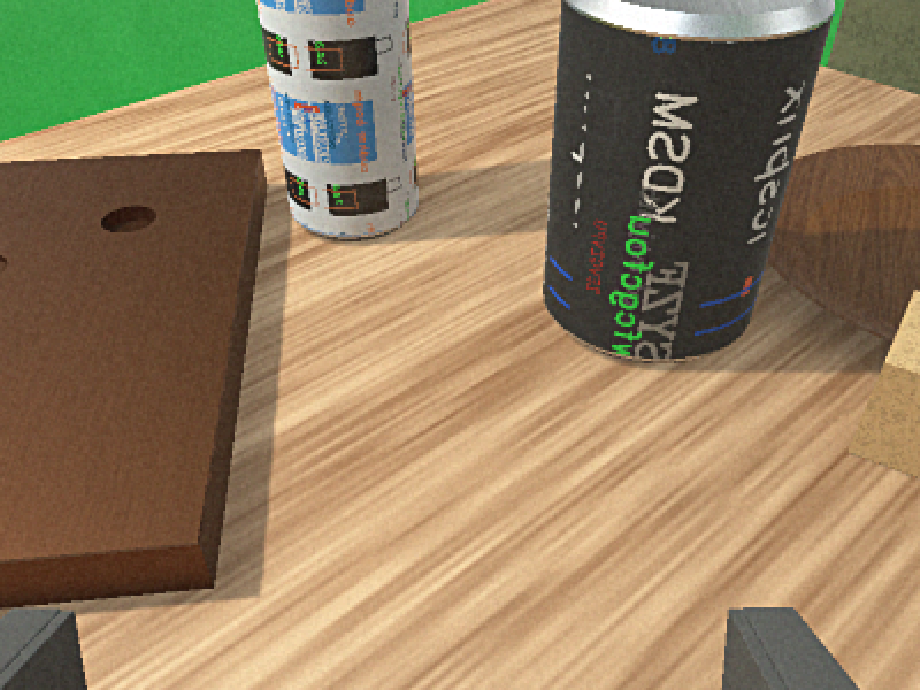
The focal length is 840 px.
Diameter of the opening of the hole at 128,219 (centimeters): 2 centimetres
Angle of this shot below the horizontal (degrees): 38 deg
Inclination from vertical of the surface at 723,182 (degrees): 0 deg
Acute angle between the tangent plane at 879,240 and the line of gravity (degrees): 90 deg
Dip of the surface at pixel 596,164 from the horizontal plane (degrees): 90 deg
